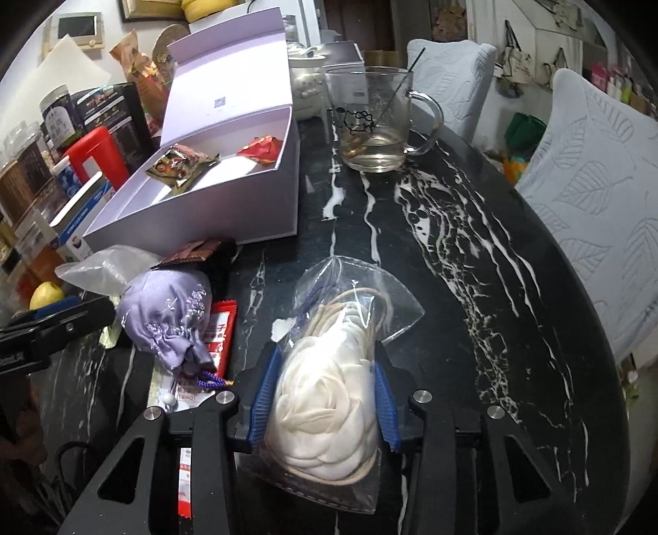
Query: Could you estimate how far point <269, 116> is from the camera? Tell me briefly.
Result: The depth is 297 millimetres.
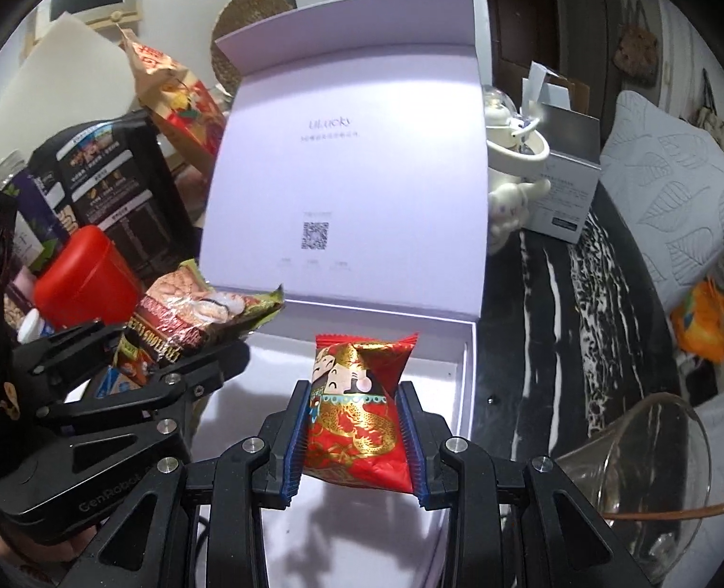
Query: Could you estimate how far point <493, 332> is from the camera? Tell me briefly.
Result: The depth is 227 millimetres.
